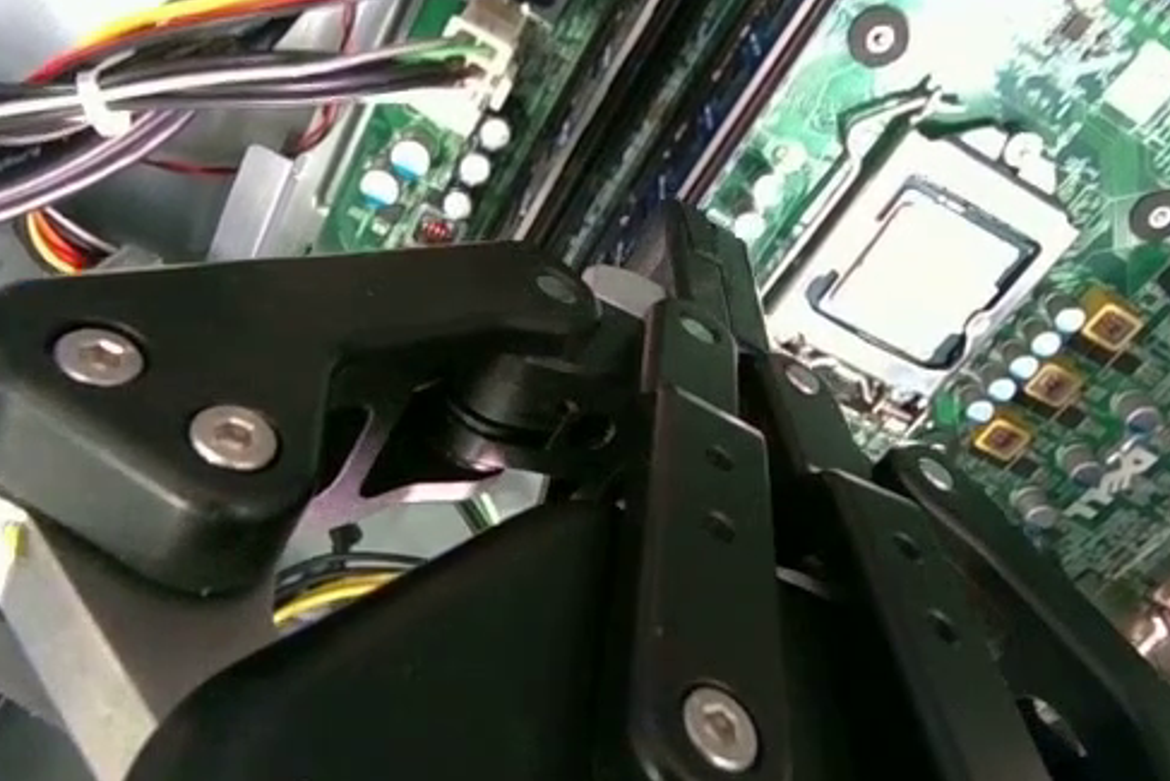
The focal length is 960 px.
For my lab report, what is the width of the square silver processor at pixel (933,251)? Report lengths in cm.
5.4
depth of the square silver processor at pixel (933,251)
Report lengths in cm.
20.3
